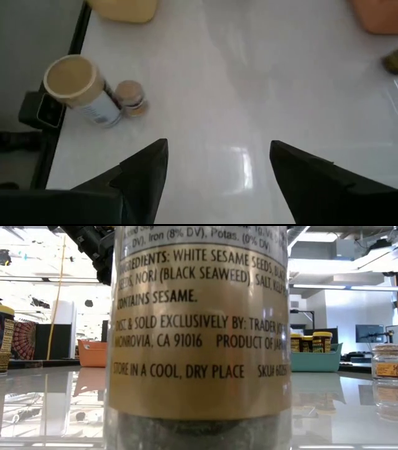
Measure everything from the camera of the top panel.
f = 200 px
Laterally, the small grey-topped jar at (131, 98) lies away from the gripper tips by 11cm left.
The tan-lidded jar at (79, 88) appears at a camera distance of 23cm.
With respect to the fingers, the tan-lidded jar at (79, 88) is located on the left.
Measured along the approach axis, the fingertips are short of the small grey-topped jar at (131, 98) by 17cm.
